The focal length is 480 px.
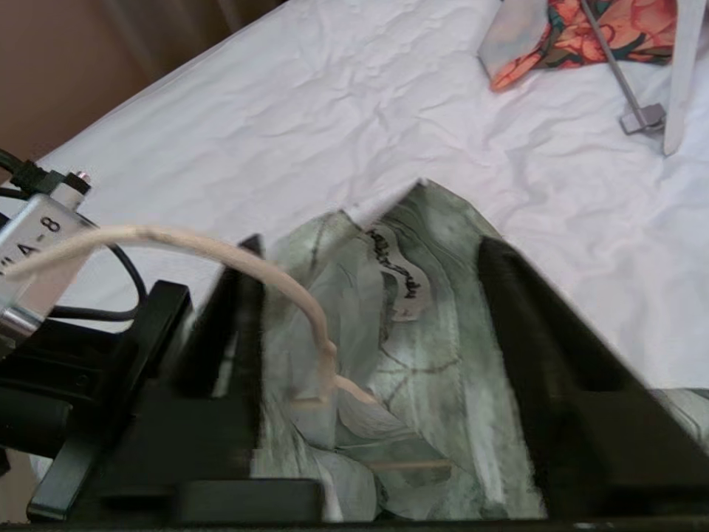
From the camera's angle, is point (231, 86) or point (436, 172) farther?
point (231, 86)

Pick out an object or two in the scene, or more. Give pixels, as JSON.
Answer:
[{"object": "hanger", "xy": [278, 281]}]

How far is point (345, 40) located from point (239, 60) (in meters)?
0.18

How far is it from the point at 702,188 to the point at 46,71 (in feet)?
5.39

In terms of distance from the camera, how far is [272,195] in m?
0.66

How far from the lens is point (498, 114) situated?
68.2 centimetres

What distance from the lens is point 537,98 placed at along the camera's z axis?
68.6cm

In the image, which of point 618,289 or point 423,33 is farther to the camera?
point 423,33

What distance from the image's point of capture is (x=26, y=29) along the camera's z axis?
1276 millimetres

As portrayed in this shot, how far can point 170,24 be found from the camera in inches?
61.35

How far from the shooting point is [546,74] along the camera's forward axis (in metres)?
0.70

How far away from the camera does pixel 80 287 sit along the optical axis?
0.63 metres

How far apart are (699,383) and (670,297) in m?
0.10

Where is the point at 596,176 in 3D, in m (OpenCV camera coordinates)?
(0.309, -0.115, 0.613)

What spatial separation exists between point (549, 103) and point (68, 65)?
1429mm

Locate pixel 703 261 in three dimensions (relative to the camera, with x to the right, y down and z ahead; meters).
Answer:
(0.392, -0.005, 0.539)

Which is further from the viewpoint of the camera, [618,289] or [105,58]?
[105,58]

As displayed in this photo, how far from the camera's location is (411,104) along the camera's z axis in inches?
27.89
